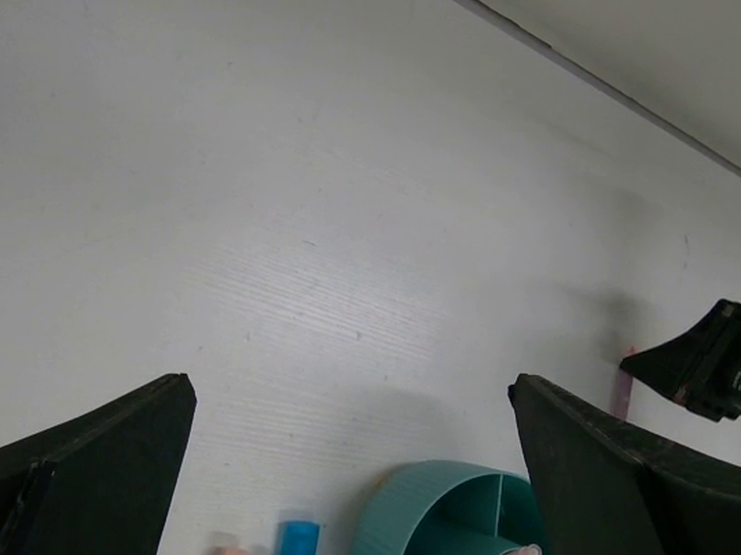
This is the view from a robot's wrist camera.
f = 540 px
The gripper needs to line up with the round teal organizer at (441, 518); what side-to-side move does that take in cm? 5.8 cm to the right
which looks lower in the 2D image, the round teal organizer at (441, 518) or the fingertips the round teal organizer at (441, 518)
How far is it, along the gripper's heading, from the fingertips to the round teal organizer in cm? 6.2 cm
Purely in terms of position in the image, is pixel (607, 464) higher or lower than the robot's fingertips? lower
